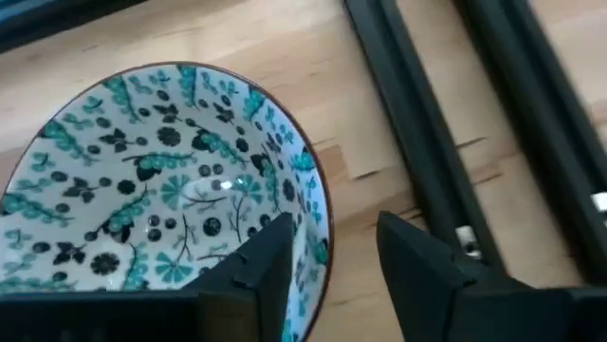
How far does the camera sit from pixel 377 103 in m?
0.163

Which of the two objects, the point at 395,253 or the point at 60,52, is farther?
the point at 60,52

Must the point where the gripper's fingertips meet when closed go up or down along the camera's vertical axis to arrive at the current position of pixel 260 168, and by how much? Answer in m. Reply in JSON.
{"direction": "up", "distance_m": 0.020}

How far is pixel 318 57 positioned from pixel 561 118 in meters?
0.119

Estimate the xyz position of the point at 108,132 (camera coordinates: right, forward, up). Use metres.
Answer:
(-0.082, 0.126, 0.016)

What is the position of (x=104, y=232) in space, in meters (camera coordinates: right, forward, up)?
(-0.092, 0.138, -0.026)

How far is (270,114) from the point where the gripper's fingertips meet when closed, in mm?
46

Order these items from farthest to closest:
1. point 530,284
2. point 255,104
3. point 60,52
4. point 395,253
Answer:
point 60,52, point 530,284, point 255,104, point 395,253

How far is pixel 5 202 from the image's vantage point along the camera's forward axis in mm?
112

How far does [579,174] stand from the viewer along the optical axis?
13.1 cm

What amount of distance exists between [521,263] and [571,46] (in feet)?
0.350

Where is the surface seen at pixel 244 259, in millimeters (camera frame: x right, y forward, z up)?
(-15, 70, -20)

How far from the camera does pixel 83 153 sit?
0.125m

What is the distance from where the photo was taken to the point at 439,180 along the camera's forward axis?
147 mm

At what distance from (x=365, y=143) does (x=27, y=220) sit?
0.480ft

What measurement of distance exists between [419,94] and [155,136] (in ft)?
0.408

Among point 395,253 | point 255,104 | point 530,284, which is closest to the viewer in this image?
point 395,253

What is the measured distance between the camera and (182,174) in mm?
142

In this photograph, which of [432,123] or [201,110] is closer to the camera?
[201,110]

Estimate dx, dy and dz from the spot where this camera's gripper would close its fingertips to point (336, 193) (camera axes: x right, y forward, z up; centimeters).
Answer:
(0.3, 4.8, 0.8)

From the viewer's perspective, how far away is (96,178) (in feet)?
0.432

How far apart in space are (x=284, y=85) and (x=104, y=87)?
0.085m

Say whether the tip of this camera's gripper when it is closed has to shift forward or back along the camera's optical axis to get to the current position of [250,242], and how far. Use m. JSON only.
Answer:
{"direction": "back", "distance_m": 0.030}

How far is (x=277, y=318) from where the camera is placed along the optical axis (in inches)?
3.08

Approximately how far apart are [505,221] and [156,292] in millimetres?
153

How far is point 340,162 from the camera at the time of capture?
16.0 cm

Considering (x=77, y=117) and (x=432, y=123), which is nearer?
(x=77, y=117)
